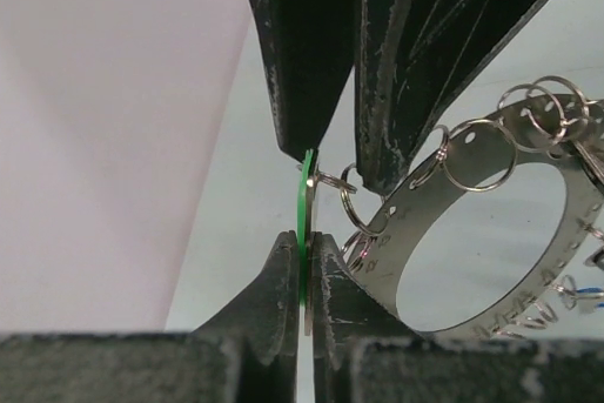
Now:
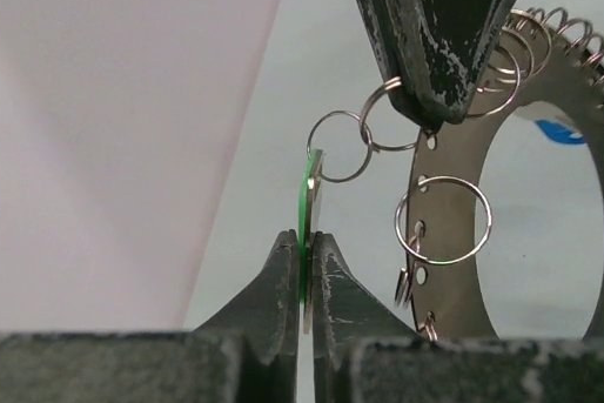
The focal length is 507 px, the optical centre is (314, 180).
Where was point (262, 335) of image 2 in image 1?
on the gripper
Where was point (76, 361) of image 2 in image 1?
on the gripper
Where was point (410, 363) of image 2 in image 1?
on the gripper
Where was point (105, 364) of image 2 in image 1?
on the gripper
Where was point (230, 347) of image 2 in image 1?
on the gripper
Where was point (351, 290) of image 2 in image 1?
on the gripper
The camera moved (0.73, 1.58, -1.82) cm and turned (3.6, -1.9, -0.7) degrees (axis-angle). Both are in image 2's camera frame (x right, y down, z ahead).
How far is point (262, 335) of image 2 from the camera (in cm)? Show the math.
Same point in image 1: it moves with the camera, so can't triangulate
Estimated depth: about 7.7 cm
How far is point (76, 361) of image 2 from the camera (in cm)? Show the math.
Same point in image 1: it moves with the camera, so can't triangulate
Estimated depth: about 3.4 cm
